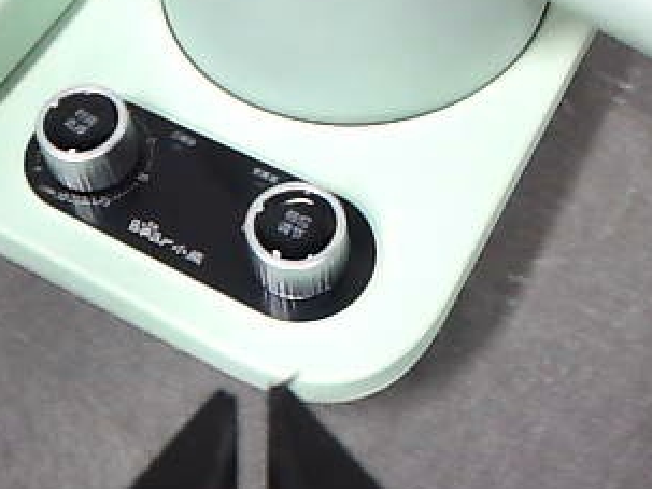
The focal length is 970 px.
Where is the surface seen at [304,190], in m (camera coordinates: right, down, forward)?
(-0.007, -0.018, 0.315)

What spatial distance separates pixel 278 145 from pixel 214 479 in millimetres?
257

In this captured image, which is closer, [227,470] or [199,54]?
[227,470]

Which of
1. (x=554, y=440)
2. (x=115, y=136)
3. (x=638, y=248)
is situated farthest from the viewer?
(x=638, y=248)

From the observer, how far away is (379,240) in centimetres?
32.8

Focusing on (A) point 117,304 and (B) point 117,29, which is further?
(B) point 117,29

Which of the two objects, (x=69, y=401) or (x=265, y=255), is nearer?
(x=265, y=255)

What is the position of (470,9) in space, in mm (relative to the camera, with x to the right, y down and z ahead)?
(46, -75, 310)

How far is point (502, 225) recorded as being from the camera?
15.55 inches

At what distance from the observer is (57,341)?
1.226 ft

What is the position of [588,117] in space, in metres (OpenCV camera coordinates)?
(0.111, -0.054, 0.419)

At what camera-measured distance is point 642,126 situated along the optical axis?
0.416m

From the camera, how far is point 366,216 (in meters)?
0.333

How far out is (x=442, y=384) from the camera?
1.191 feet

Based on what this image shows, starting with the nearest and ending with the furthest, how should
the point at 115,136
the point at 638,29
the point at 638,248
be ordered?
the point at 638,29, the point at 115,136, the point at 638,248

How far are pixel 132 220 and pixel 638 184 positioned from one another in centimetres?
20.5

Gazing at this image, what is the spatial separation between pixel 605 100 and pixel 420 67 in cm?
13.0

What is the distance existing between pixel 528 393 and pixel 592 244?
0.224 feet

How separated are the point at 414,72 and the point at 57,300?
16.8 centimetres

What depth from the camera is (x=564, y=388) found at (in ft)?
1.186

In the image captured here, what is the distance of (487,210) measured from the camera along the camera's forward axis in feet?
1.096

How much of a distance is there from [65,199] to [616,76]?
24.3 centimetres

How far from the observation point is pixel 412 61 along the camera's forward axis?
323 mm
